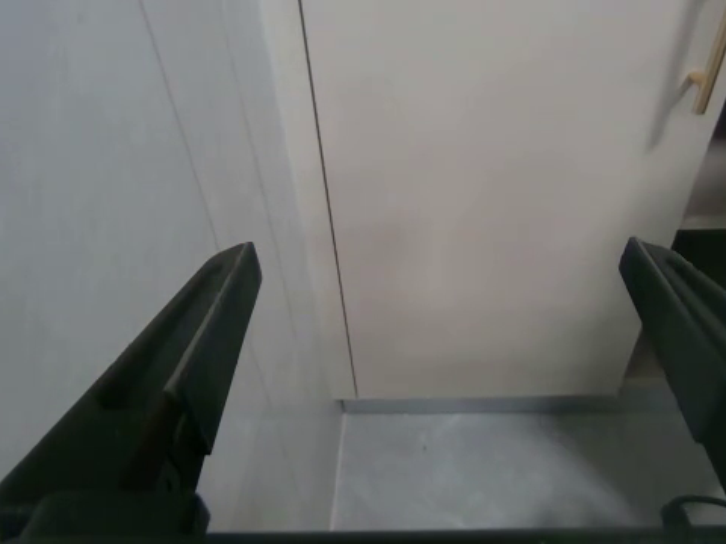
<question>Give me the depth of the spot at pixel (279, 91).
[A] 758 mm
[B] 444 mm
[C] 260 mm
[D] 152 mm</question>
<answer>[B] 444 mm</answer>
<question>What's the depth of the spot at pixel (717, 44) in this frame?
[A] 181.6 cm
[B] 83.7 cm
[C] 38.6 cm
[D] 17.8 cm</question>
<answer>[C] 38.6 cm</answer>
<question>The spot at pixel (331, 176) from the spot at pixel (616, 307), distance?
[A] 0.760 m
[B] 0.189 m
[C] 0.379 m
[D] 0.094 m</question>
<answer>[C] 0.379 m</answer>
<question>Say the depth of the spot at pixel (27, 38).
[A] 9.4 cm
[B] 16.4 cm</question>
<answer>[B] 16.4 cm</answer>
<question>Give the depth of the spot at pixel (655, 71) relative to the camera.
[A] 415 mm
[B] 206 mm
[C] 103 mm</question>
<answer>[A] 415 mm</answer>
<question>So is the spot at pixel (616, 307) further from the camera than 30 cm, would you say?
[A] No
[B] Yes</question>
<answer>[B] Yes</answer>
